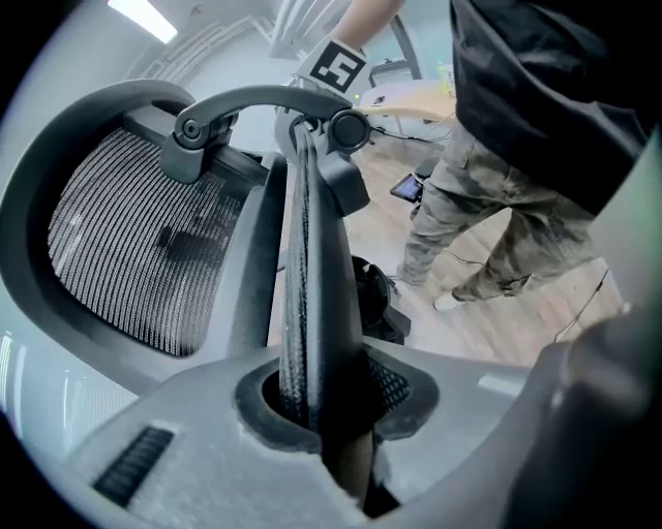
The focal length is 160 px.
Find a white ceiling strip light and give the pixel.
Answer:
[145,20]

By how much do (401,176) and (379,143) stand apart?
97.8 centimetres

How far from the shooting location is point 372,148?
1873 mm

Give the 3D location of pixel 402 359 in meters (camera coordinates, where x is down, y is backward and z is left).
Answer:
(0.048, -0.068, -0.036)

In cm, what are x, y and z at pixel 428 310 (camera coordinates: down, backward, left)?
(28.5, -83.8, -58.9)

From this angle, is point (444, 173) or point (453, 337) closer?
point (444, 173)

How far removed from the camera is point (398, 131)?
1.65 m

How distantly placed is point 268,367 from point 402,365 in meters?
0.06

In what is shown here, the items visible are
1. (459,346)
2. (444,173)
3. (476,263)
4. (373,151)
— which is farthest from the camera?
(373,151)

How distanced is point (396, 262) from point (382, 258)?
0.371ft

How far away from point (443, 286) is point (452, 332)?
28.2 cm

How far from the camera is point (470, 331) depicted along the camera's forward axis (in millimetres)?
667

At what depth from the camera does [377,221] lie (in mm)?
1296

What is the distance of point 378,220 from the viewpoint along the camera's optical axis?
129.6 cm

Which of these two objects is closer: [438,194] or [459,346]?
[438,194]

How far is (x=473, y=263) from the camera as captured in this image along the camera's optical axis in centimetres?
81.1

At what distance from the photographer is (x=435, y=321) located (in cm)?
78.9

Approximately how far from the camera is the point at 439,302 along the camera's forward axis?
794 mm

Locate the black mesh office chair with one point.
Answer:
[124, 238]
